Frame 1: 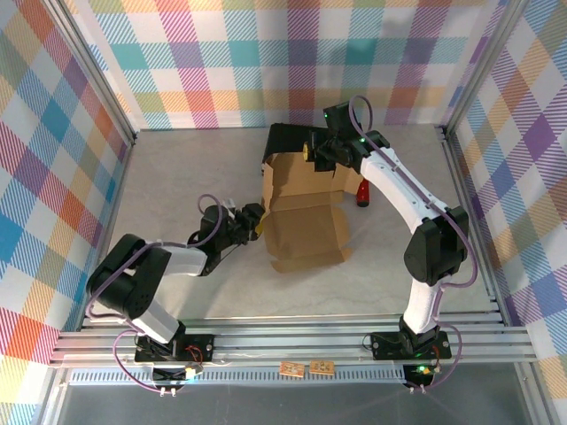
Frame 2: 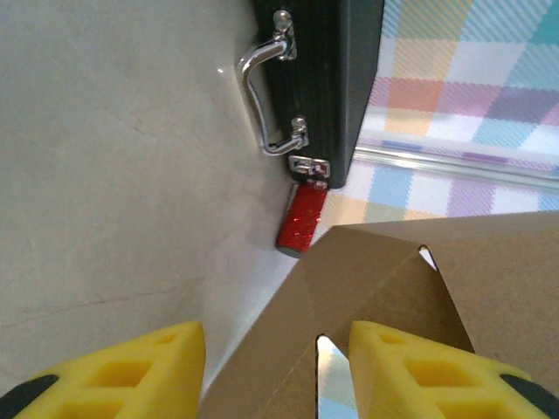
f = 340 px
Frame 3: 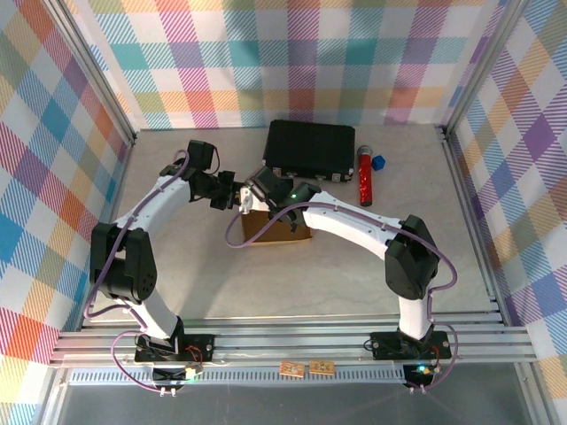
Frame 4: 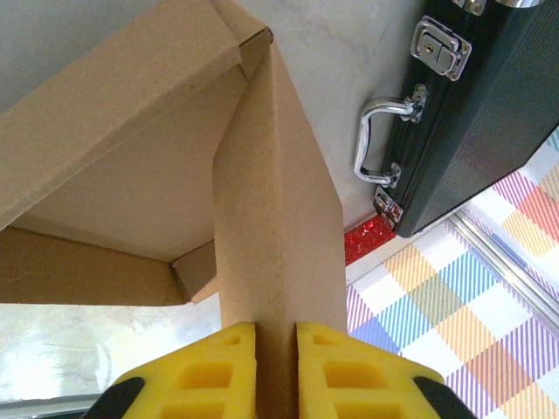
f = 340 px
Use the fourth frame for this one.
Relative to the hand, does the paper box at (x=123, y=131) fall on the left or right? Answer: left
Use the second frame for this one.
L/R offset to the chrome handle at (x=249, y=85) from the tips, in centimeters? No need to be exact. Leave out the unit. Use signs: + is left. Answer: +2
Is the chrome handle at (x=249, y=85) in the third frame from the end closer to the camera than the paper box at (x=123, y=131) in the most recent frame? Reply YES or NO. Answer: NO
